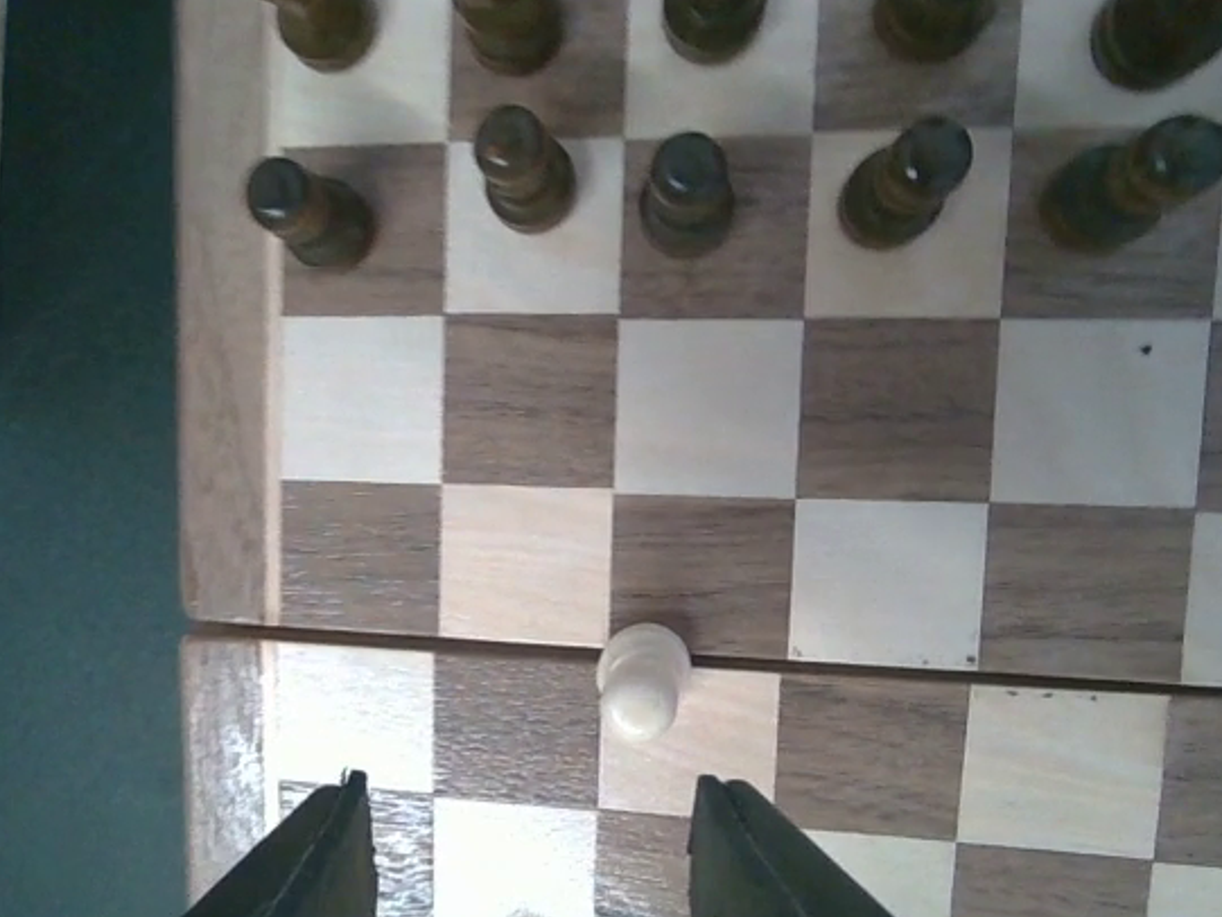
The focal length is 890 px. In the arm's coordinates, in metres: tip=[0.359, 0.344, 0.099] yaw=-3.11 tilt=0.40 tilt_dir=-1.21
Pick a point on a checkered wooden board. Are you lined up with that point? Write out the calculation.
Checkered wooden board: pixel (949, 450)
Where the gripper would land: (577, 678)
Error right in the picture ≈ 0.061 m
Error up in the picture ≈ 0.040 m
Picture right, in the arm's axes = (cos(yaw), sin(yaw)) = (cos(-3.11), sin(-3.11)) = (-1.000, -0.032)
Picture up, in the arm's axes = (-sin(yaw), cos(yaw)) = (0.032, -1.000)
Move = error right × picture right + error up × picture up = 0.061 × (-1.000, -0.032) + 0.040 × (0.032, -1.000) = (-0.060, -0.042) m
New position = tip + move = (0.359, 0.344) + (-0.060, -0.042) = (0.299, 0.302) m
Distance to move = √((-0.060)² + (-0.042)²) = 0.073 m
Lined up (within 0.02 m)? 0.073 ≥ 0.02, so no
